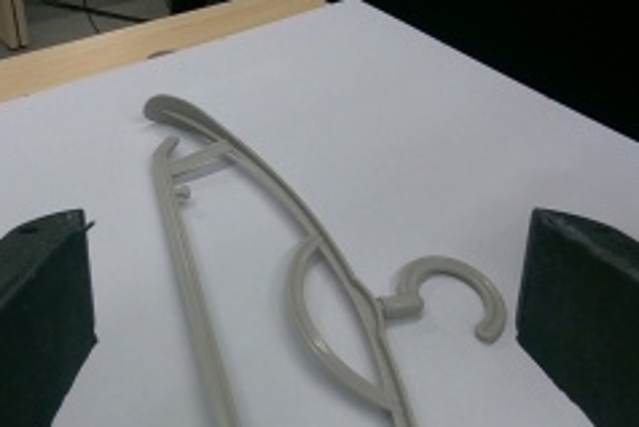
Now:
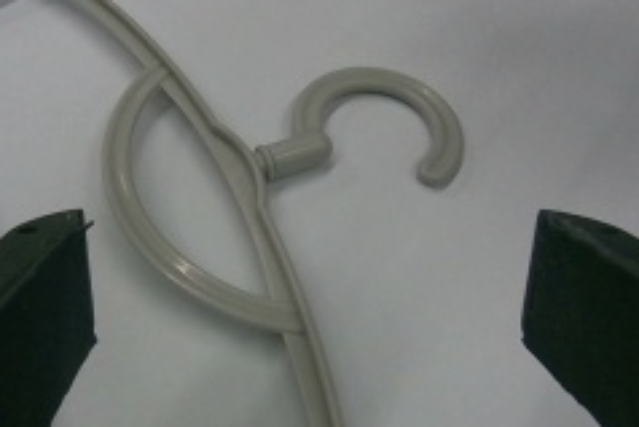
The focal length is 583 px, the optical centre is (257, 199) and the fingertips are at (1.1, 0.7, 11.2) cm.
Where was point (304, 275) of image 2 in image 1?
[405, 379]
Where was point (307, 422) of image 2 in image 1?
out of view
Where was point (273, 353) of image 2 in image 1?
[385, 424]
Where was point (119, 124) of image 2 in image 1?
[296, 268]
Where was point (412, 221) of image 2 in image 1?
[472, 362]
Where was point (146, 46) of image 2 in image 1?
[310, 219]
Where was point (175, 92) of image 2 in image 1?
[328, 253]
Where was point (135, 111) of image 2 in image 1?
[304, 262]
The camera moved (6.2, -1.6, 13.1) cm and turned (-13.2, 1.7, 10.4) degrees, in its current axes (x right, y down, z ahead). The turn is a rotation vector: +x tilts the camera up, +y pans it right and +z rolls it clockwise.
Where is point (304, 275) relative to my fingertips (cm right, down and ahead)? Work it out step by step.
Match in image 1: (405, 379)
Lens distortion: small
Without the rotation = (405, 379) rotated by (13.2, -1.7, -10.4) degrees = (398, 213)
Shift in x = 398 − 304 = 94 px
Pixels from centre = 398 − 257 = 141 px
Depth = (focal length × move right − pixels from centre × move ahead) / shift = (583 × 6.2 − 141 × 13.1) / 94 = (3614.6 − 1847.1) / 94 = 1767.5 / 94 = 18.8 cm
Right of the camera = (x − centre x) × depth / focal length = (304 − 257) × 18.8 / 583 = 1.5 cm
Down from the camera = (y − centre y) × depth / focal length = (275 − 199) × 18.8 / 583 = 2.5 cm
From the fingertips = (right, down, depth) − fingertips = (1.5, 2.5, 18.8) − (1.1, 0.7, 11.2) = (0.4, 1.8, 7.6) cm
If I closed now, would that point be between the fingertips? no
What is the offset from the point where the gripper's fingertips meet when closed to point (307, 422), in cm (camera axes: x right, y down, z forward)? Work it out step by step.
Match in image 1: out of view, so can't triangulate
Estimated depth ≈ 16.1 cm
Right of the camera = (x − centre x) × depth / focal length = (307 − 257) × 16.1 / 583 = 1.4 cm
Down from the camera = (y − centre y) × depth / focal length = (422 − 199) × 16.1 / 583 = 6.2 cm
From the fingertips = (right, down, depth) − fingertips = (1.4, 6.2, 16.1) − (1.1, 0.7, 11.2) = (0.3, 5.5, 4.9) cm
If I closed now, would that point be between the fingertips? no
